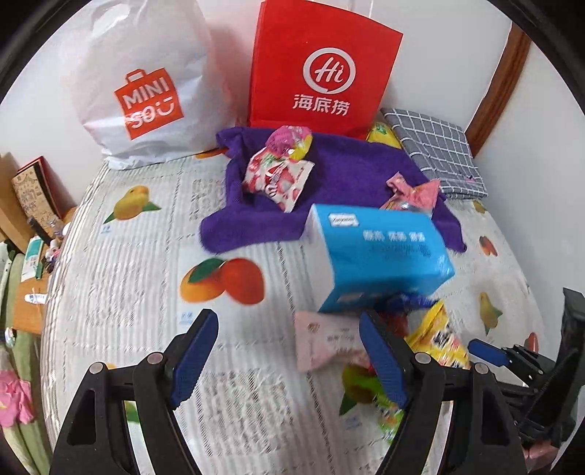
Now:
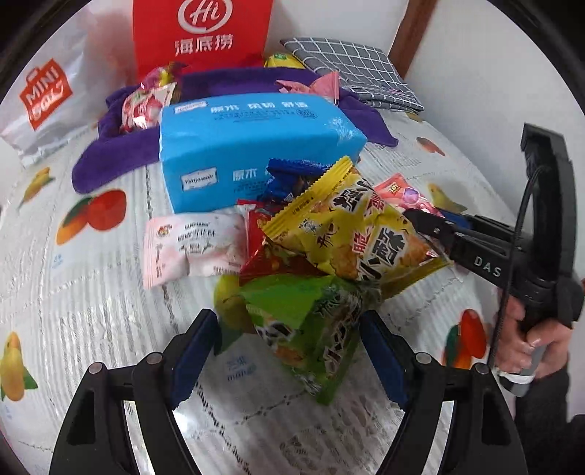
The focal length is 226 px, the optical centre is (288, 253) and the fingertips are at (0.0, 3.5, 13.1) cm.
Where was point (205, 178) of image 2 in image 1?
[354, 297]
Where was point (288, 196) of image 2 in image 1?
[404, 324]
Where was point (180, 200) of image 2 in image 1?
[328, 306]
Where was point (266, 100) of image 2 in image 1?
[398, 227]
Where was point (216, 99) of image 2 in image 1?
[361, 214]
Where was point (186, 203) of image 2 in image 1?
[331, 308]
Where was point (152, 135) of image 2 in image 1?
[291, 218]
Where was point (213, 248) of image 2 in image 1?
[353, 350]
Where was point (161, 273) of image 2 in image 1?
[315, 363]
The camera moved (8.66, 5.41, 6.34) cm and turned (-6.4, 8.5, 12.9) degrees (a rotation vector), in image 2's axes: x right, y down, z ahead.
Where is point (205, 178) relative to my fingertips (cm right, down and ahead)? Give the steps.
Match in image 1: (354, 297)
Lens distortion: too large to triangulate
Depth by eye ~ 13.2 cm
Right of the camera ~ -5.3 cm
Down from the camera ~ -4.8 cm
From the fingertips = (right, down, depth) - fingertips = (-5.3, -4.8, 13.2) - (0.0, 3.5, 13.1) = (-5.3, -8.3, 0.1) cm
Between the fingers? no
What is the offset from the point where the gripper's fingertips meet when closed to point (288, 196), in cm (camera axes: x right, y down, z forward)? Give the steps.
Match in image 1: (404, 324)
Lens distortion: too large to triangulate
Depth by eye ~ 15.0 cm
Right of the camera = (x - centre x) * depth / focal length = (288 - 288) * 15.0 / 226 = 0.0 cm
Down from the camera = (y - centre y) * depth / focal length = (196 - 253) * 15.0 / 226 = -3.8 cm
From the fingertips = (right, down, depth) - fingertips = (0.0, -3.8, 15.0) - (0.0, 3.5, 13.1) = (0.0, -7.3, 1.9) cm
Between the fingers? no
